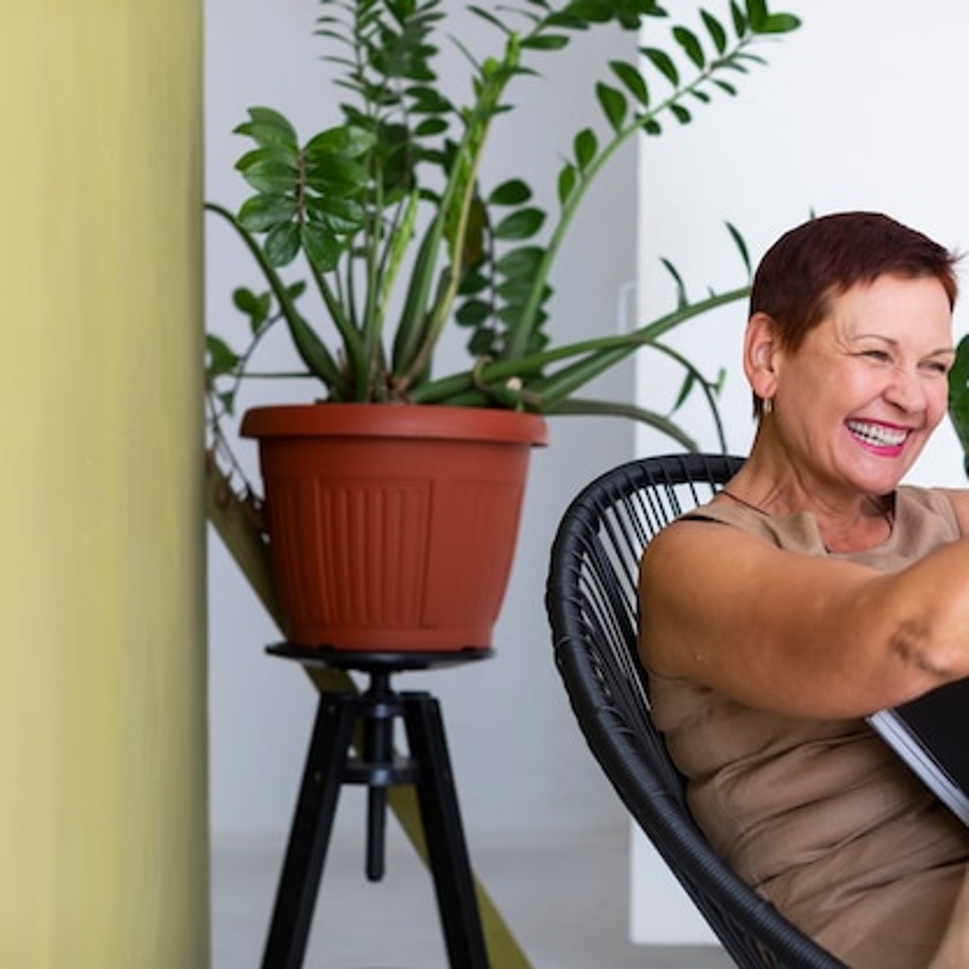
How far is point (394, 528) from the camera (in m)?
2.166
